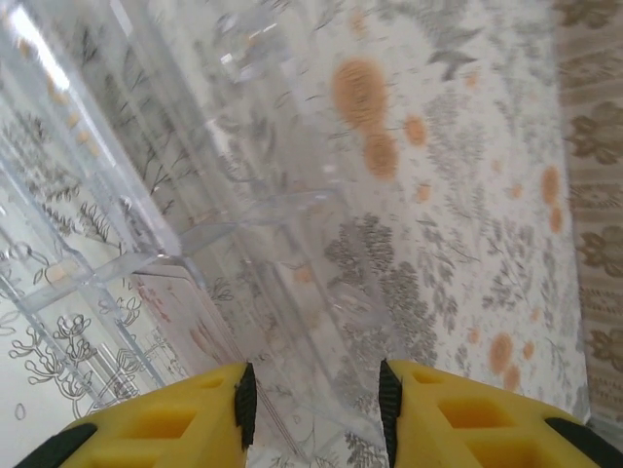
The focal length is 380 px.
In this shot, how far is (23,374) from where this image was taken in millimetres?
157

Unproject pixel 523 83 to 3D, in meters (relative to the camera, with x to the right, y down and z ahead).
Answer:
(0.195, -0.140, 0.352)

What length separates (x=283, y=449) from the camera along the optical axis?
23.1 centimetres

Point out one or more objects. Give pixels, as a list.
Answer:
- clear tray (243,224)

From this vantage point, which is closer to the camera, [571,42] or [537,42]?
[537,42]

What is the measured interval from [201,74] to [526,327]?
1.266ft

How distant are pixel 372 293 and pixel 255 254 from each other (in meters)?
0.094

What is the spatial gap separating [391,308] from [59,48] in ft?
0.790

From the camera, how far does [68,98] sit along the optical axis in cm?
15.8

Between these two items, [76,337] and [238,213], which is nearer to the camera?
[76,337]

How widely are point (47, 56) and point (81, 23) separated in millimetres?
20

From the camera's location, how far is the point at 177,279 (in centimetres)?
11.6

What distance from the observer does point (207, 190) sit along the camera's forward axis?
0.640 feet

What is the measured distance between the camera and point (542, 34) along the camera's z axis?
0.365 m

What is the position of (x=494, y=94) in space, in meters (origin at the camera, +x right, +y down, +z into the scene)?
(0.157, -0.121, 0.328)

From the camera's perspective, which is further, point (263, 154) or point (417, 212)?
point (417, 212)

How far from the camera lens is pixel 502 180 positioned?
0.345 m

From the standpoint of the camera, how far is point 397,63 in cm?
26.1
